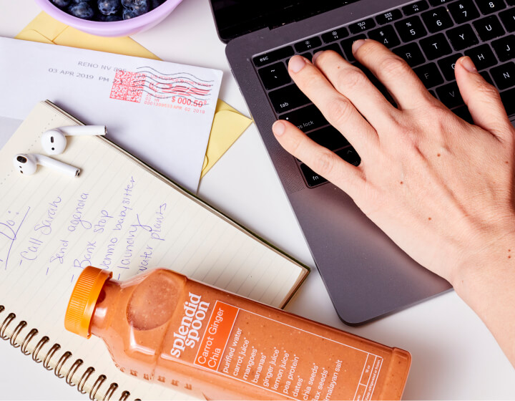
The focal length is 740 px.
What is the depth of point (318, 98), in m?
0.435
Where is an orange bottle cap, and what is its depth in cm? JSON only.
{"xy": [84, 300], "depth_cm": 39.1}
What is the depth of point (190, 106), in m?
0.480
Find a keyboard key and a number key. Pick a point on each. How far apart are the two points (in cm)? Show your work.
Keyboard key: pixel (305, 118), depth ~ 45.0 cm
Number key: pixel (437, 19), depth ~ 45.9 cm
Offset across the image ~ 10.3 cm
Depth offset = 45.9 - 45.0 = 0.9 cm
Straight-line distance = sqrt(offset across the image**2 + depth offset**2) = sqrt(10.3**2 + 0.9**2) = 10.3 cm
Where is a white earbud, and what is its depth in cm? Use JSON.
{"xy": [37, 159], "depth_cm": 45.9}
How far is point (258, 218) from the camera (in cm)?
46.4
